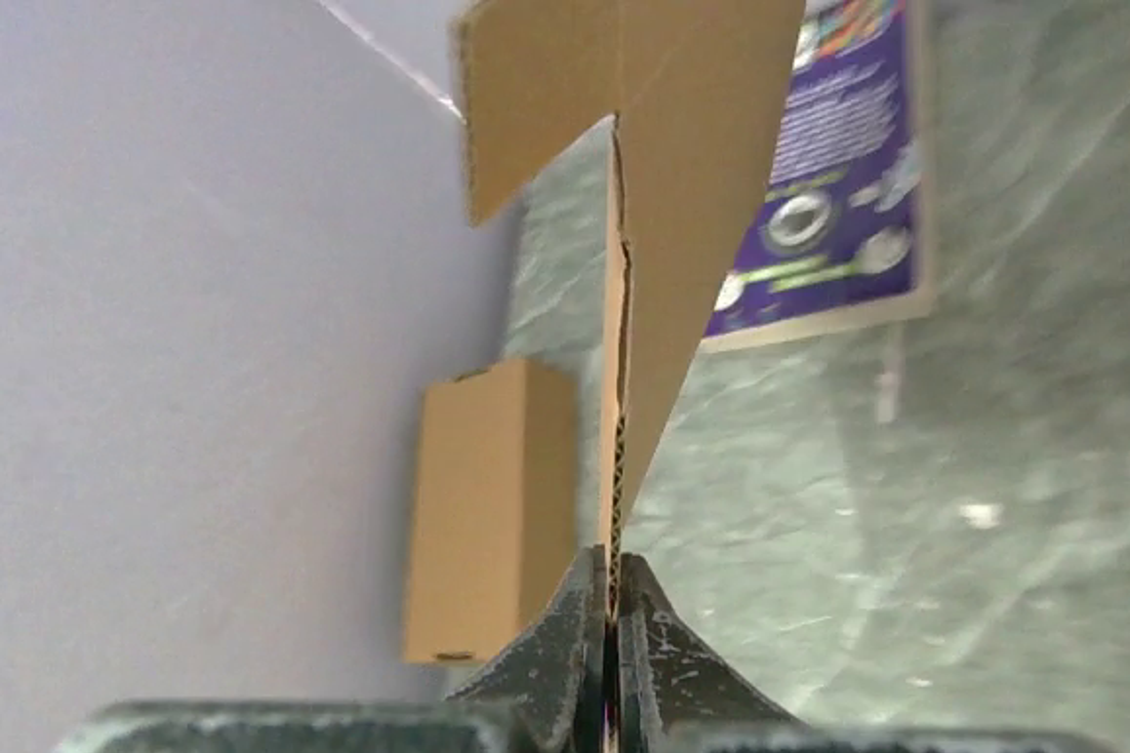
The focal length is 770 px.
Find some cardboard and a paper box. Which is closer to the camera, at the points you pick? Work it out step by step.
Cardboard: at (492, 545), depth ~ 44.4 cm
Paper box: at (834, 258), depth ~ 39.9 cm
Compare the depths: 39.9 < 44.4
Answer: paper box
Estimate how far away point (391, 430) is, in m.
0.519
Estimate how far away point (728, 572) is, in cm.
41.4
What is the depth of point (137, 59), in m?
0.388
